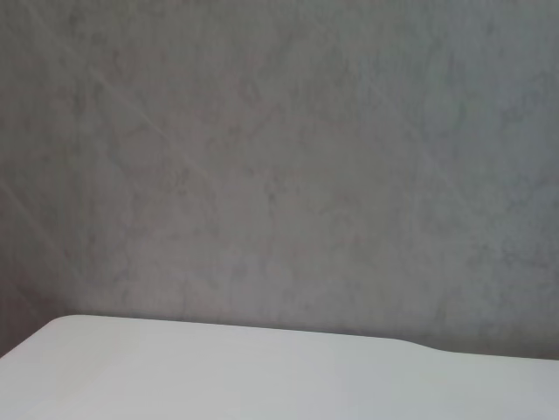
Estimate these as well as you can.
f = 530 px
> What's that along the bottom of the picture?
A smooth white surface with a rounded corner
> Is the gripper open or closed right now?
Can't tell, no gripper fingers or jaws are visible in this view.
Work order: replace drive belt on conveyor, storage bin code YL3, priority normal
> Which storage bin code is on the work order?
YL3
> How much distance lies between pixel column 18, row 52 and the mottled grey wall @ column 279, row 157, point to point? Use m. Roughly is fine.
It's about 0.28 meters.
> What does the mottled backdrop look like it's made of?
Something like concrete or stone, or a print of it
